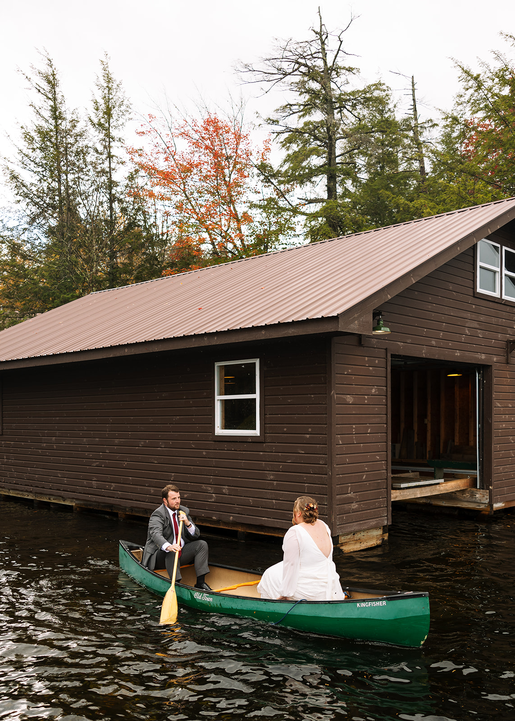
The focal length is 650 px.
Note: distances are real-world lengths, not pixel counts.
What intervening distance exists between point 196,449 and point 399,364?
7.05 m

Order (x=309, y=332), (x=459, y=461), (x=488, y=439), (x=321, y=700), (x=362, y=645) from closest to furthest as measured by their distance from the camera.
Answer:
(x=321, y=700)
(x=362, y=645)
(x=309, y=332)
(x=488, y=439)
(x=459, y=461)

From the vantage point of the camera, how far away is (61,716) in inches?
190

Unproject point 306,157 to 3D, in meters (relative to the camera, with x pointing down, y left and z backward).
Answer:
(-9.30, -2.25, -29.66)

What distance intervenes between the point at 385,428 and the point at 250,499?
8.27 feet

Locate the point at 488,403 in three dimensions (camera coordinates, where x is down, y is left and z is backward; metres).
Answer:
(0.89, -4.71, -13.19)

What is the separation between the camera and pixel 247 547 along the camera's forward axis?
10.6 metres

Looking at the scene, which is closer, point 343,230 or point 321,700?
point 321,700

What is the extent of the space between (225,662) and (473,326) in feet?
29.9

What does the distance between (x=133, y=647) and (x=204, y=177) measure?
2736 cm

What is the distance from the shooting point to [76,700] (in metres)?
5.07

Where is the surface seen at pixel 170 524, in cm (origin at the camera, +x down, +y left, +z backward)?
(205, 109, -808)

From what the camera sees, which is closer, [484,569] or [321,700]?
[321,700]

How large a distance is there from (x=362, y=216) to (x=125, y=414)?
59.5 ft

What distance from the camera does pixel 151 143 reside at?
3294cm

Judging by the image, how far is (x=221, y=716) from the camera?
482 cm

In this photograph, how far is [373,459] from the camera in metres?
10.4

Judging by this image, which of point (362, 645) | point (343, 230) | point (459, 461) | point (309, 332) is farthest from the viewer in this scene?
point (343, 230)

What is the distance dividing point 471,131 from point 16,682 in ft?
96.5

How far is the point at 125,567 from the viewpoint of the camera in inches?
340

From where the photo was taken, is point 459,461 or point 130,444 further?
point 459,461

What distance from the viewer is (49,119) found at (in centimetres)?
3456

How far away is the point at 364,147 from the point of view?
29250mm
